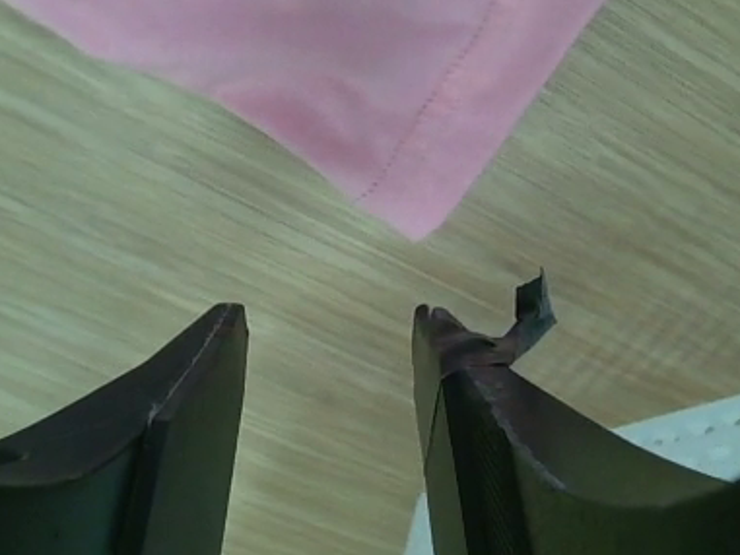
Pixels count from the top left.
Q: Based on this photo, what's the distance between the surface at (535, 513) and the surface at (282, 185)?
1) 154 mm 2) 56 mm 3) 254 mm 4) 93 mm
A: 1
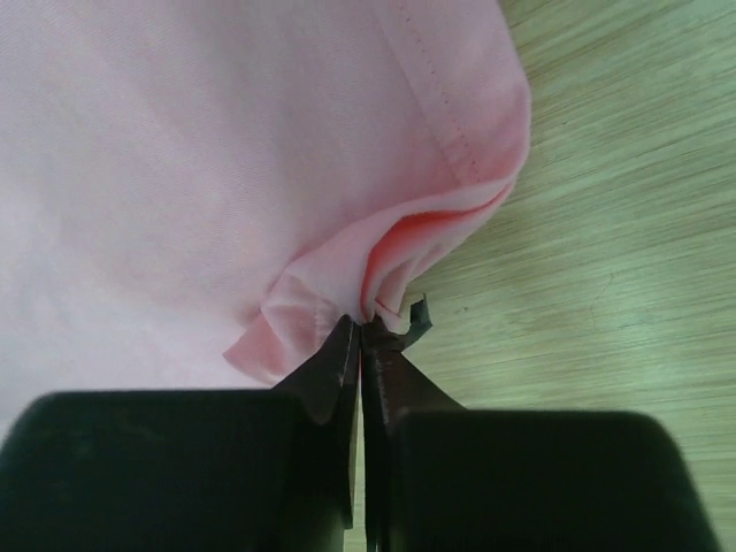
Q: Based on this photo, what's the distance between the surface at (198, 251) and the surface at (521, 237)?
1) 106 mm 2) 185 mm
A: 1
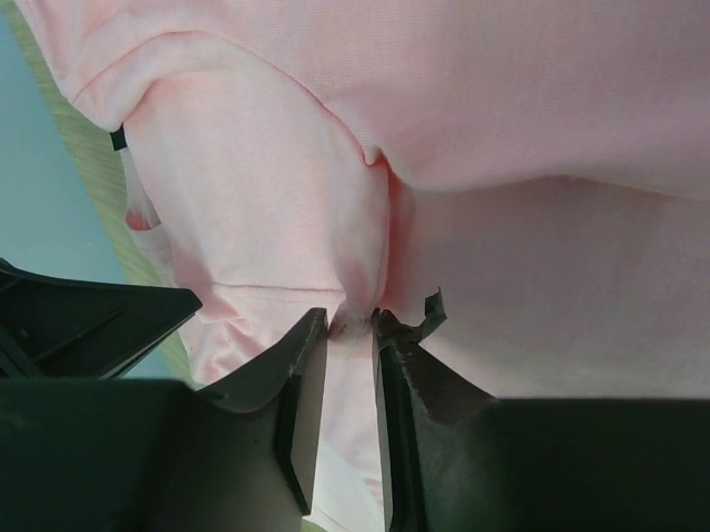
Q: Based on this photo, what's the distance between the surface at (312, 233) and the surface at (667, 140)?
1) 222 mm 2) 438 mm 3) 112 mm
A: 3
